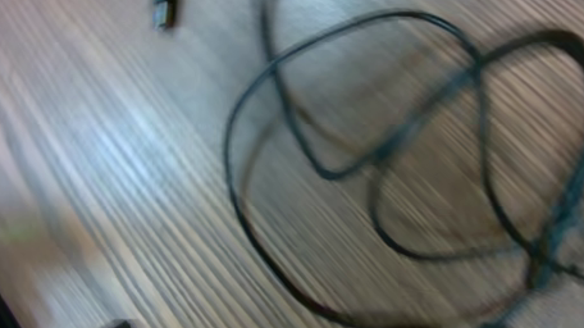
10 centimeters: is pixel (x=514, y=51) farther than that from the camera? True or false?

true

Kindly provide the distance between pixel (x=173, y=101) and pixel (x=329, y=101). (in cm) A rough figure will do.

~10 centimeters

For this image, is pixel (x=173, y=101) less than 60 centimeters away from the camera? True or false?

true

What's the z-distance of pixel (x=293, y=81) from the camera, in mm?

About 230 millimeters.

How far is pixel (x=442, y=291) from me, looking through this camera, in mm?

Depth: 198 millimeters.

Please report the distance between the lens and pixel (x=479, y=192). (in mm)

Looks like 191 millimeters.

